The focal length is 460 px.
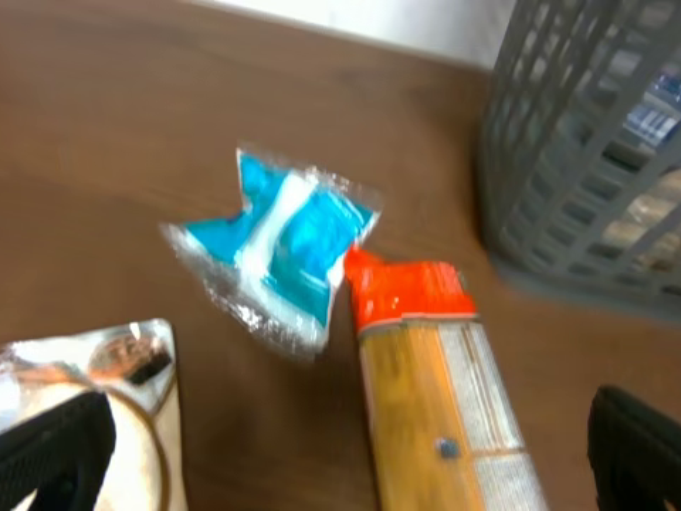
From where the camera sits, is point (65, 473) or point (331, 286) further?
point (331, 286)

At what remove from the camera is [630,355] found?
0.342 metres

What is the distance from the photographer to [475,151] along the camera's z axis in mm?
466

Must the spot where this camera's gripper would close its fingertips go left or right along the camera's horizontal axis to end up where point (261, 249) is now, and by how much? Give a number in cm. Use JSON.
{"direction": "left", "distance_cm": 4.2}

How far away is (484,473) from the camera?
0.770 feet

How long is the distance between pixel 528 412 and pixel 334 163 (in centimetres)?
25.3

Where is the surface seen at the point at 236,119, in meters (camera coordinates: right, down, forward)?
(-0.098, -0.127, 0.431)

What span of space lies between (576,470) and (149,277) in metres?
0.284

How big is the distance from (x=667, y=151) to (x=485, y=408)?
16.0 centimetres

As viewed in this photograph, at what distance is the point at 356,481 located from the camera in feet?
0.830

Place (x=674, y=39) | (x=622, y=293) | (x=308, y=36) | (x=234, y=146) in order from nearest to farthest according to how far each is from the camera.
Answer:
(x=674, y=39)
(x=622, y=293)
(x=234, y=146)
(x=308, y=36)

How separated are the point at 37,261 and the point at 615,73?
1.161 ft

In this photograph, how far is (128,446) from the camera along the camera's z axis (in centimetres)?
8.7

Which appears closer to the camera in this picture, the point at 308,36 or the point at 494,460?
the point at 494,460

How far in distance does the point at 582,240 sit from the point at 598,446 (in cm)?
23.9

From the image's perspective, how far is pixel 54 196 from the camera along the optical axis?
1.105 feet

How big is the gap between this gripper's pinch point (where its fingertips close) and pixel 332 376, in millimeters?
198

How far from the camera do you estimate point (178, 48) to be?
19.32 inches

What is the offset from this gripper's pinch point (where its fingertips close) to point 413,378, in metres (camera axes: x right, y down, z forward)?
(0.044, 0.036, 0.168)

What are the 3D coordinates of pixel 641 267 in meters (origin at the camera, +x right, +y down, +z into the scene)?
(0.195, 0.008, 0.300)

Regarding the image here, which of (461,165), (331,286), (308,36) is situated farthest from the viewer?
(308,36)

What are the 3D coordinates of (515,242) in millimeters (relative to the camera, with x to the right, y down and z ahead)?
(122, -9, 324)

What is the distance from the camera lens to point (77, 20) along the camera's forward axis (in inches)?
19.34

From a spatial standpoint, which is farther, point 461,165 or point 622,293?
point 461,165

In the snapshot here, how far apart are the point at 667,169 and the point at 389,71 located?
365 millimetres

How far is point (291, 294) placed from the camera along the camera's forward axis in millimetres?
261

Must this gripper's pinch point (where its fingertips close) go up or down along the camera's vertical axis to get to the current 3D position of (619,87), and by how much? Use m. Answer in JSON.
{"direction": "up", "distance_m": 0.114}
